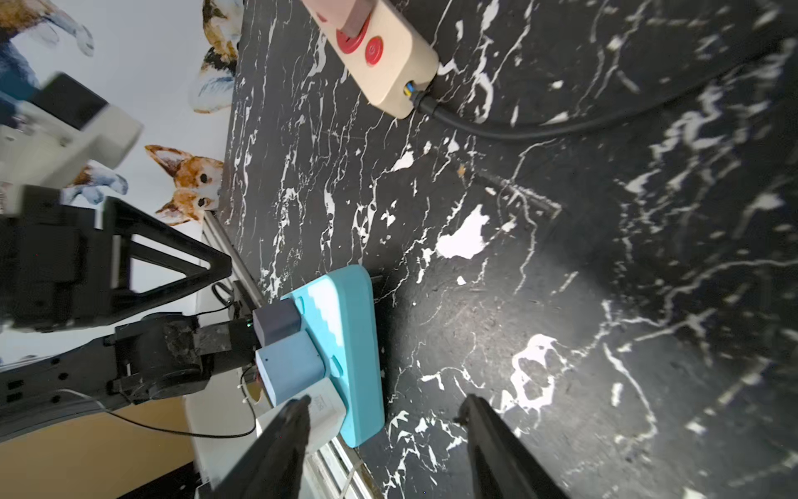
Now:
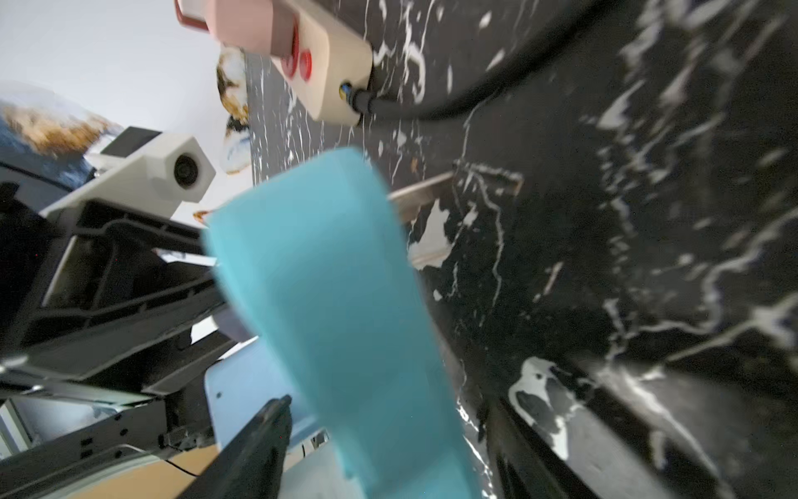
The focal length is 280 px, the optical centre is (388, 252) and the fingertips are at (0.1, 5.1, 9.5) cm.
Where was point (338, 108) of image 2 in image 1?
[398, 101]
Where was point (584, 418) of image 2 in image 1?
[570, 376]
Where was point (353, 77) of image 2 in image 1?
[419, 79]
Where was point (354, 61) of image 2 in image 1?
[425, 66]
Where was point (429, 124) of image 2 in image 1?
[486, 144]
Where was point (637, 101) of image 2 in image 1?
[652, 181]
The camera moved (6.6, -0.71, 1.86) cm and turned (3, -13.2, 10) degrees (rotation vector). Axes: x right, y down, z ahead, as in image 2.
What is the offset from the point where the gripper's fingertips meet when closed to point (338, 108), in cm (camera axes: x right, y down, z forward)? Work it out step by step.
Same point in image 1: (398, 101)
Lens distortion: small
Corrected for the turn = (398, 101) rotated by (-3, 13.2, -10) degrees = (437, 111)
Disparity in x = 437 - 338 = 99 px
Pixels from centre = 437 - 388 = 49 px
Depth = (focal length · move right - pixels from centre · move ahead) / disparity = (280 · 6.6 - 49 · 1.86) / 99 = (1848 - 91.14) / 99 = 1756.86 / 99 = 17.7 cm
Right of the camera ≈ -3.1 cm
Down from the camera ≈ -8.6 cm
From the fingertips = (right, down, depth) - fingertips = (-3.1, -8.6, 17.7) - (0.1, 5.1, 9.5) = (-3.2, -13.7, 8.2) cm
Between the fingers? no
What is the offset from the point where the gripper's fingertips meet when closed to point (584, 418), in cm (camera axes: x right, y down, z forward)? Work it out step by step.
Same point in image 1: (570, 376)
Lens distortion: small
Corrected for the turn = (570, 376) rotated by (-3, 13.2, -10) degrees = (715, 376)
Disparity in x = 715 - 584 = 131 px
Pixels from centre = 715 - 388 = 327 px
Depth = (focal length · move right - pixels from centre · move ahead) / disparity = (280 · 6.6 - 327 · 1.86) / 131 = (1848 - 608.22) / 131 = 1239.78 / 131 = 9.5 cm
Right of the camera ≈ 6.7 cm
Down from the camera ≈ 5.2 cm
From the fingertips = (right, down, depth) - fingertips = (6.7, 5.2, 9.5) - (0.1, 5.1, 9.5) = (6.6, 0.1, 0.0) cm
Between the fingers? no
